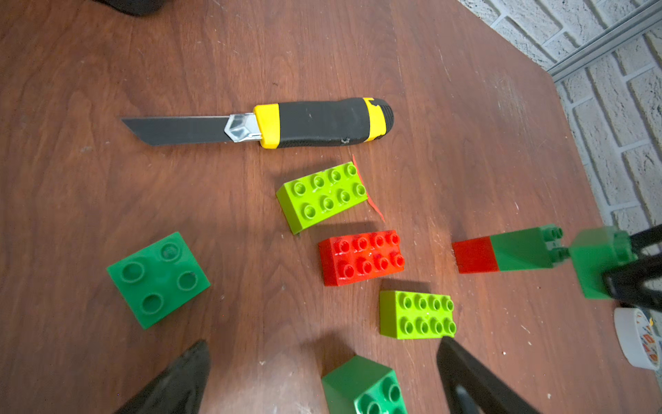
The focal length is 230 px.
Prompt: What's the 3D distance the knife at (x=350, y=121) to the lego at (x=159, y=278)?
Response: 16.7 cm

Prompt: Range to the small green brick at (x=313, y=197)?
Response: 16.1 cm

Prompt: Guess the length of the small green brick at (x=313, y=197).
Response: 6.5 cm

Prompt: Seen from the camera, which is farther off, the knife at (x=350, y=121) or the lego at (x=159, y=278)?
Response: the knife

